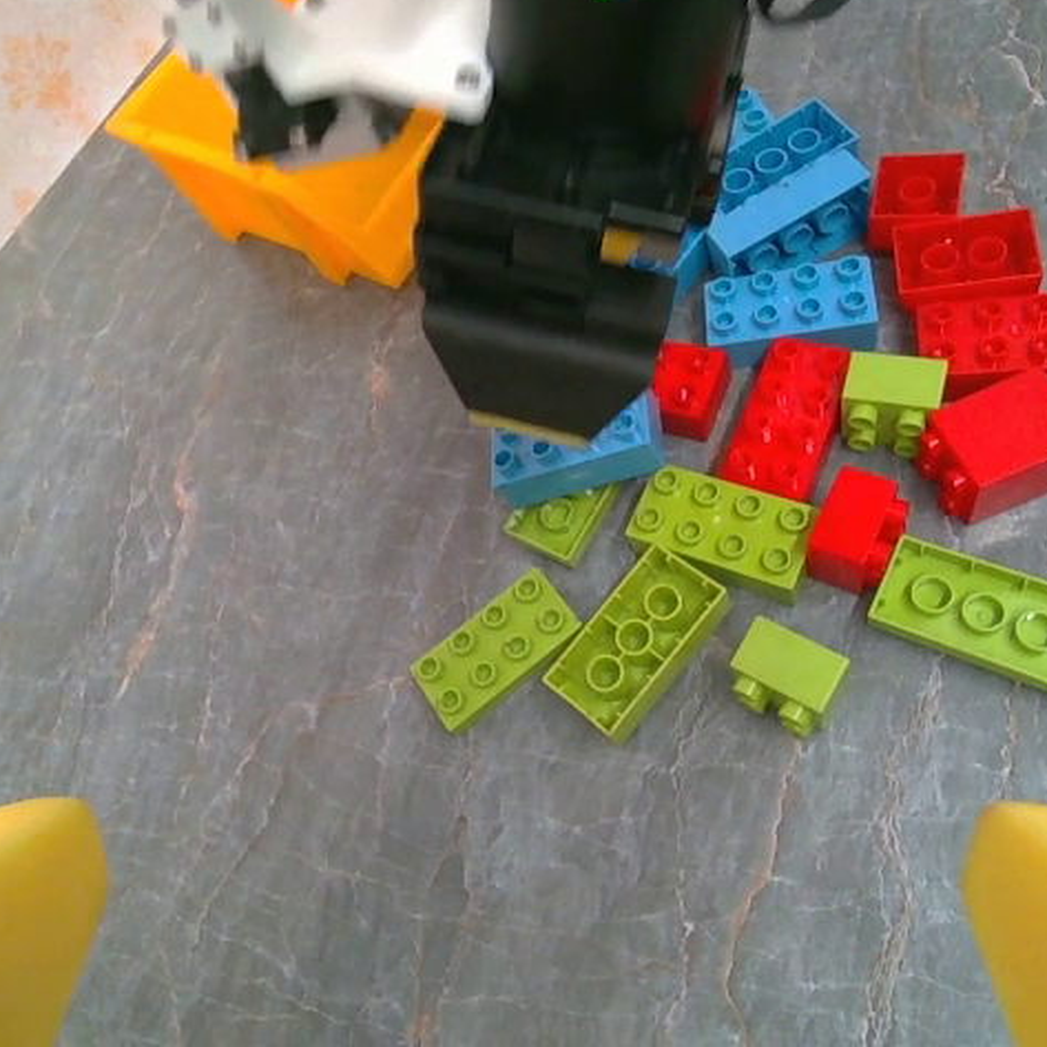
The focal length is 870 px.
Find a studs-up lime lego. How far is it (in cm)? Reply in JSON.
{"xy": [514, 636], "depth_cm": 32.5}
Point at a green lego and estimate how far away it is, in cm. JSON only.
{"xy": [1014, 625], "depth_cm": 27.4}
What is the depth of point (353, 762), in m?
0.340
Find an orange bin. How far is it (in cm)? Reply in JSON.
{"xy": [169, 111], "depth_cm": 45.3}
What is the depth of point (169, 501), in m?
0.430
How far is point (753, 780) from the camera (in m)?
0.290
